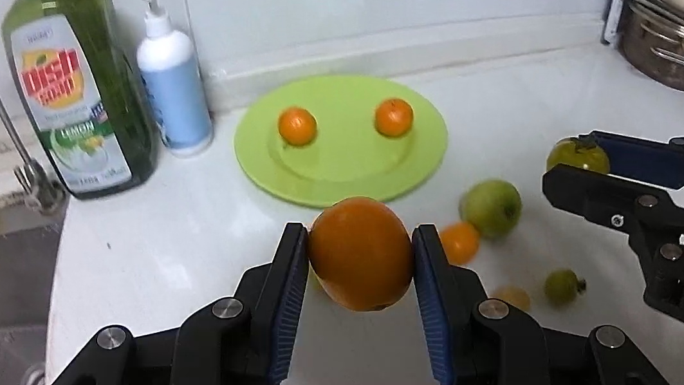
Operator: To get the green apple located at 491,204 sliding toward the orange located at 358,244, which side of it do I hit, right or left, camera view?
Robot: Right.
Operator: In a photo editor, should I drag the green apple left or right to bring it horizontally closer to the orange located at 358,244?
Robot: Left.
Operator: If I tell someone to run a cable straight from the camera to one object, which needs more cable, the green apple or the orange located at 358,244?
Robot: The green apple.
